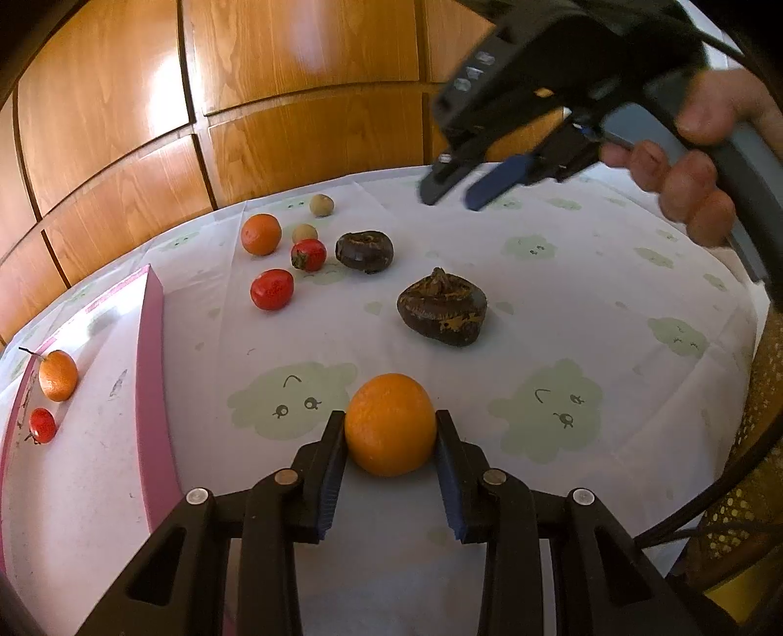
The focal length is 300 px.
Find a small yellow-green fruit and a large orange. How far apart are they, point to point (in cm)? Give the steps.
Small yellow-green fruit: pixel (322, 206), depth ≈ 29.8 cm
Large orange: pixel (390, 416), depth ≈ 9.8 cm
Difference in the image plane ≈ 18.6 cm
Depth difference = 29.8 - 9.8 = 20.0 cm
Distance = sqrt(difference in the image plane^2 + depth difference^2) = sqrt(18.6^2 + 20.0^2) = 27.3 cm
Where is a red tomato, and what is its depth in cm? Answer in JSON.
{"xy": [273, 288], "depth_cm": 17.8}
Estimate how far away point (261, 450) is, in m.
0.12
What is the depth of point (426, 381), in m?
0.14
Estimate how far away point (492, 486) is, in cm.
7.0
